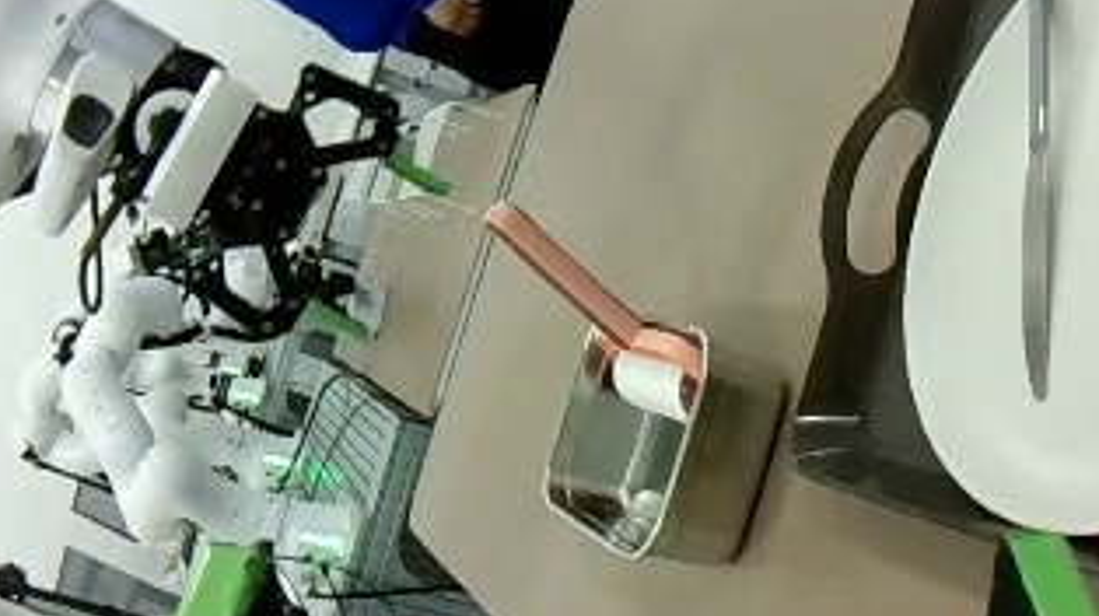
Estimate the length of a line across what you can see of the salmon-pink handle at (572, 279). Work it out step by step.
True span ≈ 10.7 cm
Endpoints: (494, 204), (633, 338)
Span in the image = √((633 - 494)² + (338 - 204)²) = 193 px
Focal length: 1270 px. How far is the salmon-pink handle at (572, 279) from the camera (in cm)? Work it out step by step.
Distance = focal length · true span / span in the image = 1270 · 10.7 / 193 = 70.4 cm
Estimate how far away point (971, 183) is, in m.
0.543
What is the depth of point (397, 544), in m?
2.146
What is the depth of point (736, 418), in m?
0.645
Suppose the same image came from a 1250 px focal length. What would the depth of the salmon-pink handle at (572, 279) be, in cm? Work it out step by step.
Distance = focal length · true span / span in the image = 1250 · 10.7 / 193 = 69.3 cm
